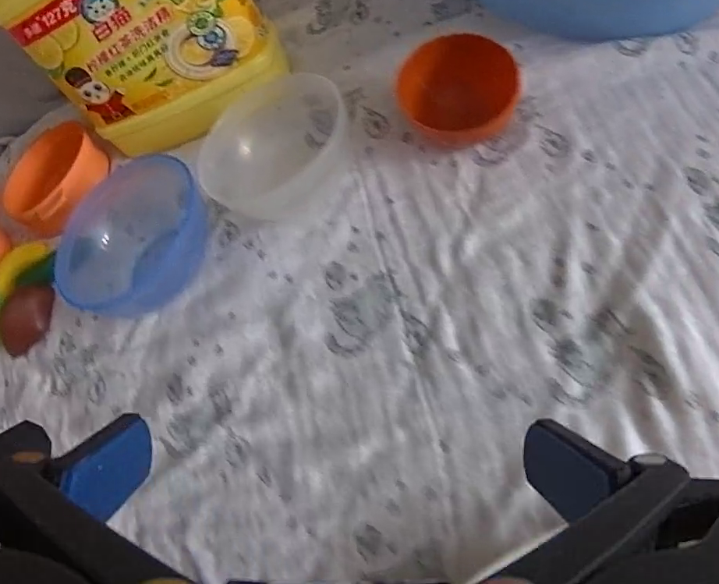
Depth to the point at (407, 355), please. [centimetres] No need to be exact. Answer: 26 cm.
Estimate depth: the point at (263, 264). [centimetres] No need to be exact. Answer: 31 cm.
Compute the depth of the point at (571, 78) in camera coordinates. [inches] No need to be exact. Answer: 12 in.
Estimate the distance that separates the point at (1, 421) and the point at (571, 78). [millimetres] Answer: 424 mm.
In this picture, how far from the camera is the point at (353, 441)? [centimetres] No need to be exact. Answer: 25 cm.
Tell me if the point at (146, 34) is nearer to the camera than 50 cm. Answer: Yep.
